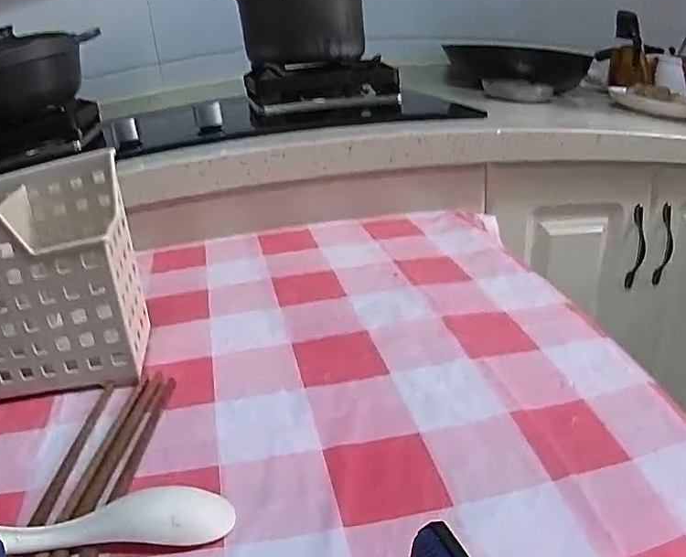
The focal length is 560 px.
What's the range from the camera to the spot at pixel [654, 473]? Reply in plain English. The camera is 26.3 cm from the spot at pixel [654, 473].
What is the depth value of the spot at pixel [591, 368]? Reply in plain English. Somewhere near 35.5 cm.
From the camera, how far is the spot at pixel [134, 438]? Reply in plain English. 30.2 cm, roughly.
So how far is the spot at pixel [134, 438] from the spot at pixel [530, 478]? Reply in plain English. My estimate is 22.3 cm.
